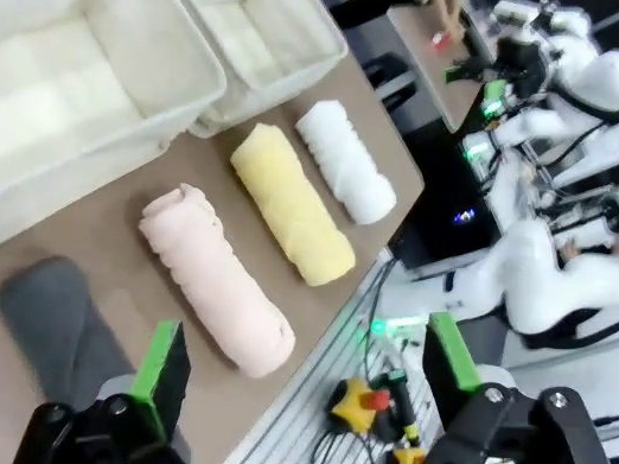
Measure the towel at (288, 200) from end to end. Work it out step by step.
Real span ≈ 21.4 cm
Endpoints: (249, 135), (335, 278)
Apparent span = √((335 − 249)² + (278 − 135)²) = 167 px
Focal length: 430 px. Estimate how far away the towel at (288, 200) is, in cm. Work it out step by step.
Depth = focal length × real span ÷ apparent span = 430 × 21.4 ÷ 167 = 55.1 cm
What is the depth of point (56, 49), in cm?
41.5
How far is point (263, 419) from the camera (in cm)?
63.6
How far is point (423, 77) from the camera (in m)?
1.660
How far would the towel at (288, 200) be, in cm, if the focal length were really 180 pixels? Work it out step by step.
Depth = focal length × real span ÷ apparent span = 180 × 21.4 ÷ 167 = 23.1 cm
